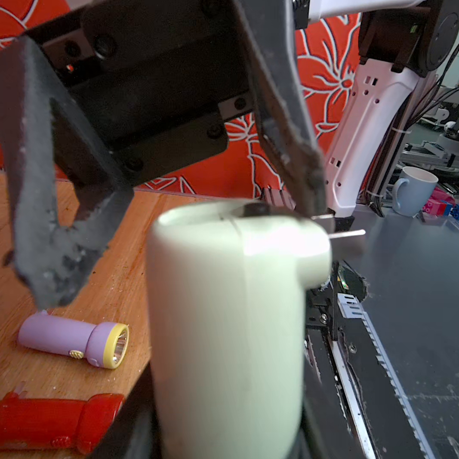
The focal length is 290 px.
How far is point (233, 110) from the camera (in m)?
0.137
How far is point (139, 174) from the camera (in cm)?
13.9
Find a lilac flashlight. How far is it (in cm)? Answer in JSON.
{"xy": [56, 334], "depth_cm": 34.2}
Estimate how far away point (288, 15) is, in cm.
8.7
